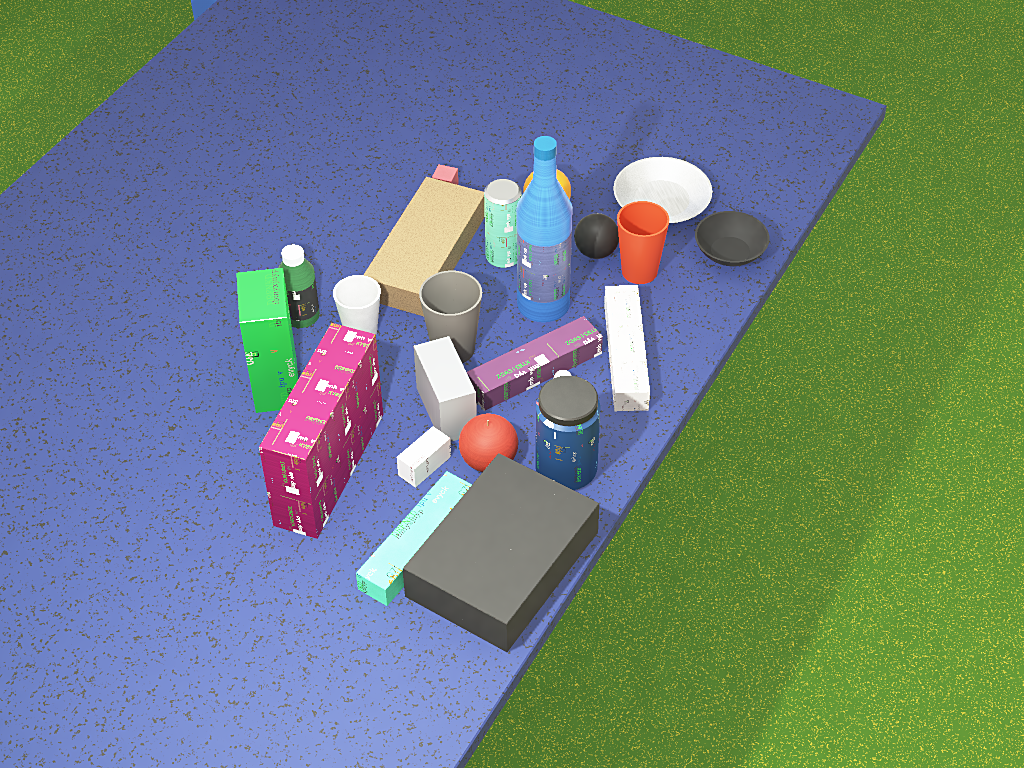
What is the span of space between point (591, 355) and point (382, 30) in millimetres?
820

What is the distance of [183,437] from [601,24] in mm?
1081

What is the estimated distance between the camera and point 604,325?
8.066ft

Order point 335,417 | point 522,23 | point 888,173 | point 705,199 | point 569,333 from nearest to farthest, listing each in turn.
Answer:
point 335,417, point 569,333, point 705,199, point 522,23, point 888,173

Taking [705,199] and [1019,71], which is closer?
[705,199]

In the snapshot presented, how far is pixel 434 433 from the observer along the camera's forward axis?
2276mm

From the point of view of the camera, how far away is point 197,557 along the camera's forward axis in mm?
2195

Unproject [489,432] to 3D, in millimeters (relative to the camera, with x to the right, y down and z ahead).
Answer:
(-29, 63, 2236)

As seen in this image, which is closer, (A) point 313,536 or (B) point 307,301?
(A) point 313,536

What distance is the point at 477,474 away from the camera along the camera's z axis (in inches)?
89.81

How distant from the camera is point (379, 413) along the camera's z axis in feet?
7.648

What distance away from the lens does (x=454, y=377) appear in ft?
7.472

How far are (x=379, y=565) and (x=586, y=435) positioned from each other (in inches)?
12.07

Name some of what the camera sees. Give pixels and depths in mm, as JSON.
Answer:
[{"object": "ball", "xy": [596, 236], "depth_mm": 2498}, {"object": "cup", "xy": [641, 240], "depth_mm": 2433}]

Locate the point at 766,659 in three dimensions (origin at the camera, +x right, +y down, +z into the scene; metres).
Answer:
(0.451, 0.488, 3.057)

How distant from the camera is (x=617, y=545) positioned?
3.224m

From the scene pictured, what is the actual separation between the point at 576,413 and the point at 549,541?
16.4 cm

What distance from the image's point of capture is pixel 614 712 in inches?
117.65
